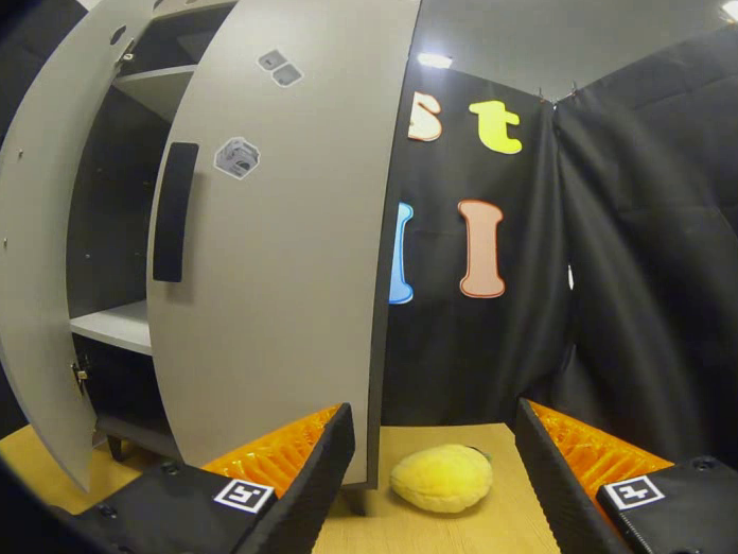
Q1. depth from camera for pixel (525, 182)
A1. 0.953 m, roughly.

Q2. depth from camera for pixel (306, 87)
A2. 0.316 m, roughly.

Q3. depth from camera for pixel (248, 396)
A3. 0.341 m, roughly.

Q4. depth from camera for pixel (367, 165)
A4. 0.346 m, roughly.

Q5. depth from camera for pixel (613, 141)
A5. 0.747 m, roughly.

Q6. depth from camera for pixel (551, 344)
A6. 0.886 m, roughly.

